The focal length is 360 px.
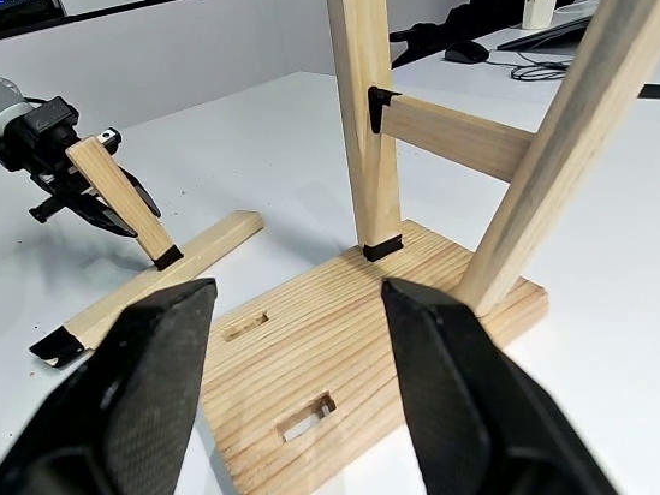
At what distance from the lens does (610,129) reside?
156 millimetres

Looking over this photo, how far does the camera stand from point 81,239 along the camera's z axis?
1.452 feet

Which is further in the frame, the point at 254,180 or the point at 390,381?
the point at 254,180

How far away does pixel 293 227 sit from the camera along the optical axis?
40.7 cm

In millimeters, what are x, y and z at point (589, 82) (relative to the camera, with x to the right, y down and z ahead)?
(94, -60, 141)

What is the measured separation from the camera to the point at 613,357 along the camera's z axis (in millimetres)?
237

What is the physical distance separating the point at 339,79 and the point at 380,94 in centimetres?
3.2

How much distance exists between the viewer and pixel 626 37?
0.13 meters

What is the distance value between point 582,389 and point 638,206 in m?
0.23

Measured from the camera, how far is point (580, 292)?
0.28m

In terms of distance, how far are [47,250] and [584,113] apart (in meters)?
0.53

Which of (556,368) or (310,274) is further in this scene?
(310,274)

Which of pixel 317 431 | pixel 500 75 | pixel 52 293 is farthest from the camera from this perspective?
pixel 500 75

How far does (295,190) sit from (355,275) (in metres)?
0.22

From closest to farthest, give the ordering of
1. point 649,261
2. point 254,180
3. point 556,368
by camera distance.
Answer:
point 556,368 → point 649,261 → point 254,180

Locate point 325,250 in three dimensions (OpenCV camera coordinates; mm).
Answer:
(-5, 3, 366)

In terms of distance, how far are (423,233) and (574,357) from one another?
0.14 m

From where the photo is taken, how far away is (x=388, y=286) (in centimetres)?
10.1

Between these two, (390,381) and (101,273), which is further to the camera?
(101,273)

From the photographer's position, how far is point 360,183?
0.922ft

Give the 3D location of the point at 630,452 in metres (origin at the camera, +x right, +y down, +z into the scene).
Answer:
(0.156, 0.107, 0.192)

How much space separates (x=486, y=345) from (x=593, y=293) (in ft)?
0.89

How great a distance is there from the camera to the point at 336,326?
0.25 meters
